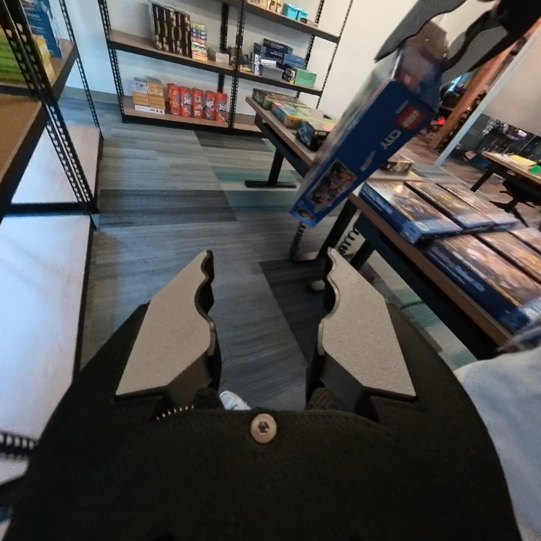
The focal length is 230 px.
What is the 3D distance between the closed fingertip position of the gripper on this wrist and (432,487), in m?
0.13

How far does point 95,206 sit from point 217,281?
0.96m

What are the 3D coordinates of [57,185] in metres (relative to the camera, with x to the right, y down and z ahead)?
(-1.366, -0.544, 1.459)

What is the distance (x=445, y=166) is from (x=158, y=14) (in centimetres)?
513.1

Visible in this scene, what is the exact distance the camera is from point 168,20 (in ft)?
6.96

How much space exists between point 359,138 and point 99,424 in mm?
348

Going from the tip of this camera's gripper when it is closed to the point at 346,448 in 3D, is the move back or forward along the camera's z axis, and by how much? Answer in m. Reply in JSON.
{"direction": "back", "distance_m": 0.106}

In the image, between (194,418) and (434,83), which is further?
(434,83)

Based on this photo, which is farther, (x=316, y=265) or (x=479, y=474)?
(x=316, y=265)

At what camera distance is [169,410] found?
0.07 m

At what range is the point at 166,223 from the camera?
159.5 centimetres

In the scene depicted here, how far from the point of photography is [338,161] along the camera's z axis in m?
0.33

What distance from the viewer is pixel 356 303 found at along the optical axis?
9.0 cm

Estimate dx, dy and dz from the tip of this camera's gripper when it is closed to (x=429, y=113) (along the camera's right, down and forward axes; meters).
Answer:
(0.169, -0.152, 0.088)

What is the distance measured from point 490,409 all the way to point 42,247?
1663 millimetres

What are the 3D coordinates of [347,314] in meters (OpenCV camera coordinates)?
(0.029, 0.016, 0.085)

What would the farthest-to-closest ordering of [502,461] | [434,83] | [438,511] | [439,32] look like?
[439,32] > [434,83] > [502,461] > [438,511]

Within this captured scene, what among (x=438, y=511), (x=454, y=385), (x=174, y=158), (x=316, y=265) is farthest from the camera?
(x=174, y=158)

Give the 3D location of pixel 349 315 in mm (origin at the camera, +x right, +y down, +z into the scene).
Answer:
(29, 17, 84)

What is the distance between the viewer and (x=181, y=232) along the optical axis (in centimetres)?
157.4

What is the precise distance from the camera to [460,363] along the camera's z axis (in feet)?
4.55

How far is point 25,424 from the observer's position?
27.90 inches

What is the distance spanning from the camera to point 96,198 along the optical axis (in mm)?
1557

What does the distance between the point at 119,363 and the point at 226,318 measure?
3.881 feet

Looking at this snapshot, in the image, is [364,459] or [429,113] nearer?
[364,459]

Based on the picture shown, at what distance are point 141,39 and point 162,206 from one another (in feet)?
7.06

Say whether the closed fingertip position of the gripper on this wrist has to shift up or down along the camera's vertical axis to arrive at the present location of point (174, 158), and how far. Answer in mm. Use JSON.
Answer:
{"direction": "up", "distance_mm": 1095}
